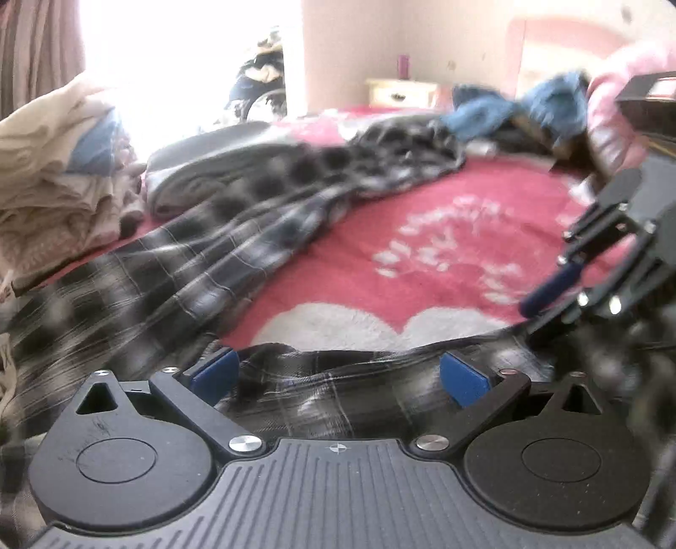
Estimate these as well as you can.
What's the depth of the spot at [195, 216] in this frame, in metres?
~0.293 metres
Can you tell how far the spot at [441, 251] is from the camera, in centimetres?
~24.8 centimetres
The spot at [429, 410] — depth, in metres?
~0.139 metres
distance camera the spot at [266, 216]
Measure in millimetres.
~279 millimetres
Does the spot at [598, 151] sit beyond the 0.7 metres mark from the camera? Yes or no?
No
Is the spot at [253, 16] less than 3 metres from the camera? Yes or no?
Yes
